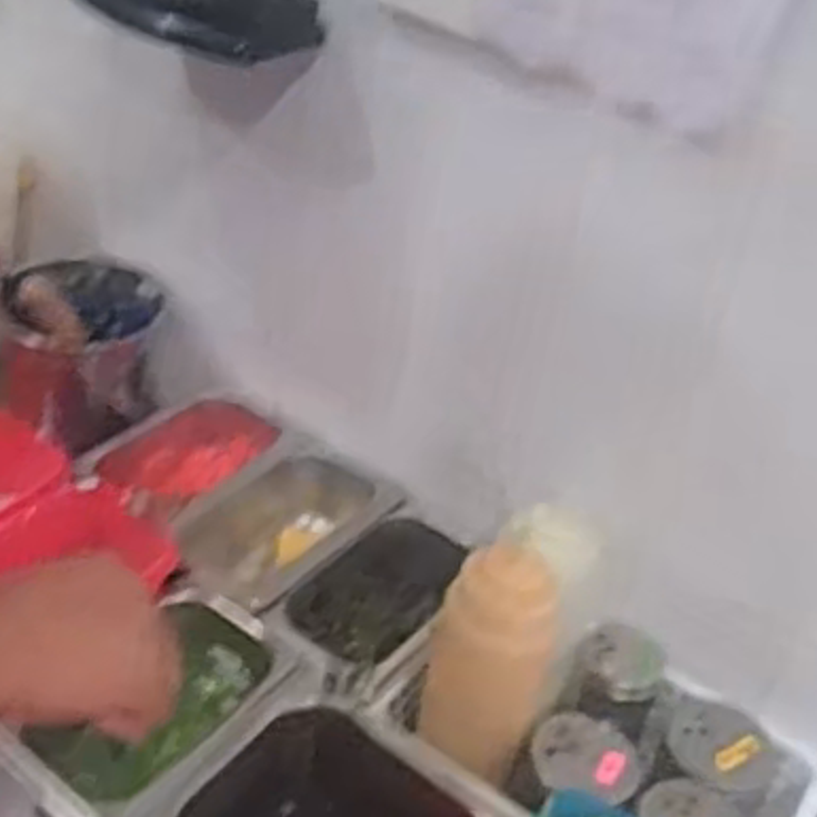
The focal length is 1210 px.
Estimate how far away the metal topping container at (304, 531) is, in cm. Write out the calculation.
Edge pixels: (191, 587), (348, 462)
True size ~ 14.6 cm
Size in pixels = sqrt((348 - 191)**2 + (587 - 462)**2) = 201 px
Depth = focal length * true size / size in pixels = 1210 * 14.6 / 201 = 87.9 cm
